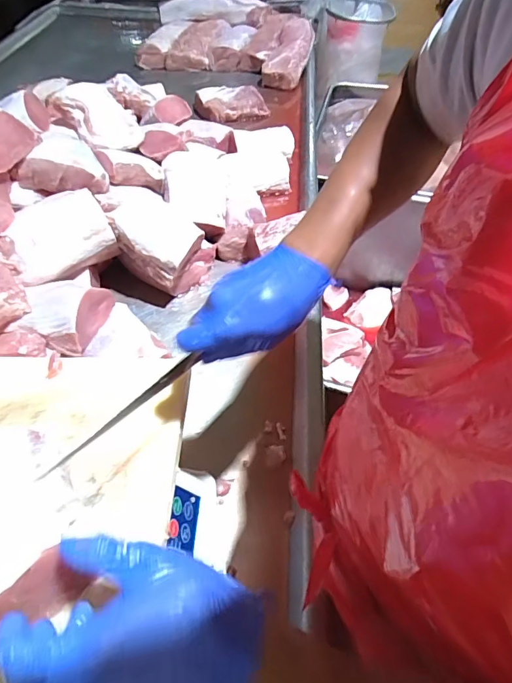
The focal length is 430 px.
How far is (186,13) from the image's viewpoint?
162.1 cm

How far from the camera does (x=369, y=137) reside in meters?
0.391

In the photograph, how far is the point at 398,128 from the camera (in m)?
0.379

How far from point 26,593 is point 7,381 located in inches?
8.79

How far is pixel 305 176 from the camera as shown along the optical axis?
0.988 meters

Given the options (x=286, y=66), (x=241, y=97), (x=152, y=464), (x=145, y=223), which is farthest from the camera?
(x=286, y=66)

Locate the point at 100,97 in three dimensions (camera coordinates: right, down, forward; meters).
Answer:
(-0.320, -0.504, 0.841)

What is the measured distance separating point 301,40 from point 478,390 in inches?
61.31

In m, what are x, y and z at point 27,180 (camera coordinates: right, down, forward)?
(-0.379, -0.270, 0.695)

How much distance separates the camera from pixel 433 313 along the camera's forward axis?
0.235 meters

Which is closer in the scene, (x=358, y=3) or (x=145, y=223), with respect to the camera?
(x=145, y=223)

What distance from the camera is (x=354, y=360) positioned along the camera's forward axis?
1.269 meters

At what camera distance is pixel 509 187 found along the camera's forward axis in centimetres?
18.6

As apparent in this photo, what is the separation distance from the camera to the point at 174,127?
98.1 centimetres

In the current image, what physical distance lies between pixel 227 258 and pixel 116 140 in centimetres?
31.6

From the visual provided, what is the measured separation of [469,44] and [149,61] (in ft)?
4.883

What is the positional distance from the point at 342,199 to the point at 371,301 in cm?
108.2

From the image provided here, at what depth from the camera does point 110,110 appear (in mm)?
837

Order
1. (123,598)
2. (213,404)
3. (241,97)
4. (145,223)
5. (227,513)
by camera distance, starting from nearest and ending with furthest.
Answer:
(123,598)
(227,513)
(213,404)
(145,223)
(241,97)

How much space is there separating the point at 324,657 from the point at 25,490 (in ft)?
0.814

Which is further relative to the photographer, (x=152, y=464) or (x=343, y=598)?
(x=152, y=464)

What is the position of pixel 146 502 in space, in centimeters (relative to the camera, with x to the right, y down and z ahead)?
(-9.8, 14.1, 40.4)

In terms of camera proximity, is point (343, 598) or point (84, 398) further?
point (84, 398)
